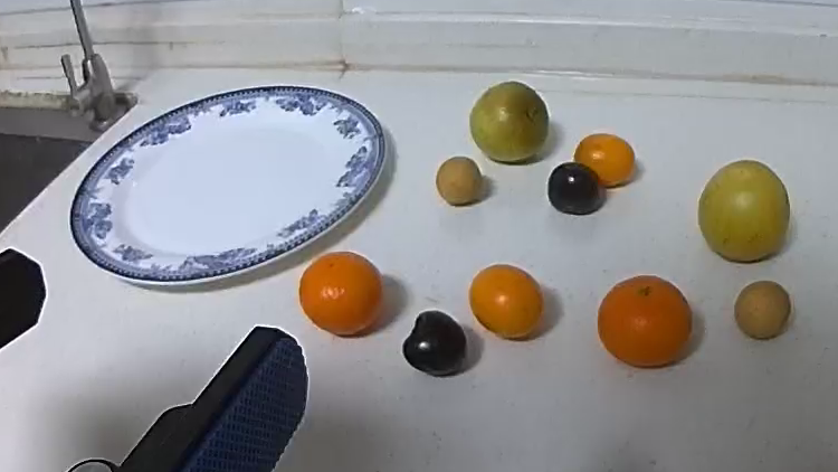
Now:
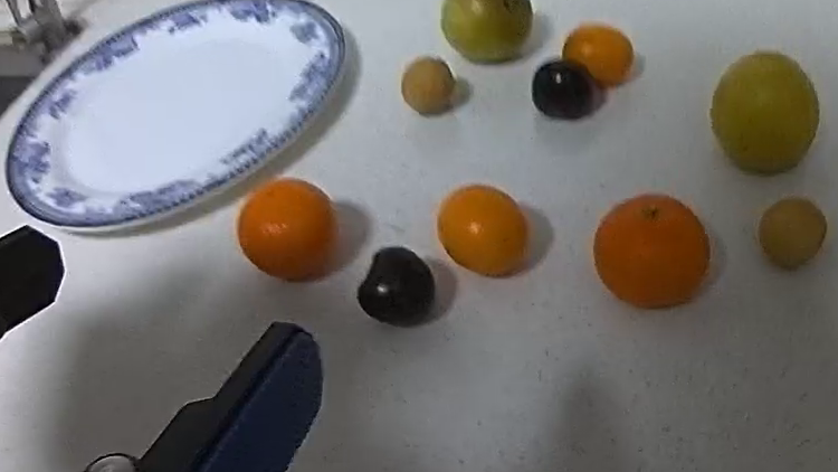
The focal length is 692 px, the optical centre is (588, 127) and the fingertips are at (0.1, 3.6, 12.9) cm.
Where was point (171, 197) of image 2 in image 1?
[233, 261]
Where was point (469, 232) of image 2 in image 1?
[496, 302]
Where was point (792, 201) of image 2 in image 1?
[763, 284]
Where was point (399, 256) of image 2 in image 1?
[438, 319]
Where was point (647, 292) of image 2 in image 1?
[639, 355]
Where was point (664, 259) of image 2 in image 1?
[654, 329]
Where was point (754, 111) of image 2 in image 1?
[734, 209]
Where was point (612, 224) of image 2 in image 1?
[612, 300]
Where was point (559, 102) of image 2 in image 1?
[570, 199]
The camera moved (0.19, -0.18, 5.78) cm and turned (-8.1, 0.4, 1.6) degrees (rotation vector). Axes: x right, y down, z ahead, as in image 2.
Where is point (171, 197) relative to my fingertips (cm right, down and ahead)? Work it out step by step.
Match in image 1: (233, 261)
Lens distortion: too large to triangulate
Depth ≈ 27.0 cm
Right of the camera ≈ -18.8 cm
Down from the camera ≈ 3.2 cm
Offset = (right, down, depth) − fingertips = (-18.8, 3.2, 27.0) − (0.1, 3.6, 12.9) = (-18.9, -0.4, 14.1) cm
Between the fingers? no
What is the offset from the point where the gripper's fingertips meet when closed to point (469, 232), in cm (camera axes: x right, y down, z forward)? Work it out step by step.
Match in image 1: (496, 302)
Lens distortion: too large to triangulate
Depth ≈ 24.3 cm
Right of the camera = (x − centre x) × depth ÷ focal length = (469 − 588) × 24.3 ÷ 692 = -4.2 cm
Down from the camera = (y − centre y) × depth ÷ focal length = (232 − 127) × 24.3 ÷ 692 = 3.7 cm
Offset = (right, down, depth) − fingertips = (-4.2, 3.7, 24.3) − (0.1, 3.6, 12.9) = (-4.3, 0.1, 11.4) cm
Between the fingers? no
